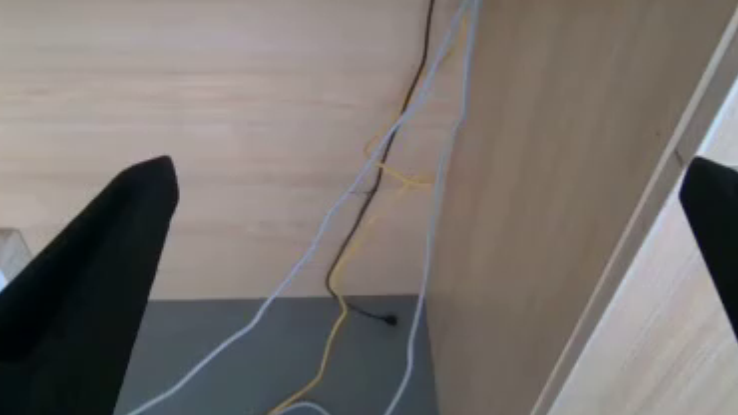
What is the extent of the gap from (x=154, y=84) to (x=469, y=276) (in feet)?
1.759

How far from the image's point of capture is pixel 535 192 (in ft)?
2.248

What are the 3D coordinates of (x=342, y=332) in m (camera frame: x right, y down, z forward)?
(-0.048, 0.244, 1.301)

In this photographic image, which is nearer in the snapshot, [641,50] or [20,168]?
[641,50]

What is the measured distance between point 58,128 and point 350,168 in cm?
45.0

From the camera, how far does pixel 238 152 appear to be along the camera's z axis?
1070mm

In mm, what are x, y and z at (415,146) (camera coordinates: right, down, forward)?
(78, -96, 1062)

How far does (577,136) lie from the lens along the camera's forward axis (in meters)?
0.577

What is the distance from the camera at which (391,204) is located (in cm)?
116.0

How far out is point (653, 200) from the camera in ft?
1.478

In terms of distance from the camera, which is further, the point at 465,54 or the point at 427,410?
the point at 427,410

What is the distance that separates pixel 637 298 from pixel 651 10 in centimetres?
21.6

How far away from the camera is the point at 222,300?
4.415 ft

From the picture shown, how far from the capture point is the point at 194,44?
3.041 feet

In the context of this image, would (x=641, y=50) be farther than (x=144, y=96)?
No

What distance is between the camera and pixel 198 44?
92.7cm

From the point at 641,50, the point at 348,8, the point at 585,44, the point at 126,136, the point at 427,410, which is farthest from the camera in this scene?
the point at 427,410

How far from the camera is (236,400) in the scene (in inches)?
47.94

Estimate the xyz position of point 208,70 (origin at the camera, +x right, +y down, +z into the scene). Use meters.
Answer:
(-0.227, -0.195, 0.958)

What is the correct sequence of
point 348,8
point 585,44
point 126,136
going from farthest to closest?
point 126,136
point 348,8
point 585,44

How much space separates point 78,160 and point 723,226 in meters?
1.080

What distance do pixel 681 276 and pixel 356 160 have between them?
659mm

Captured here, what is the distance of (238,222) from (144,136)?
0.767 feet
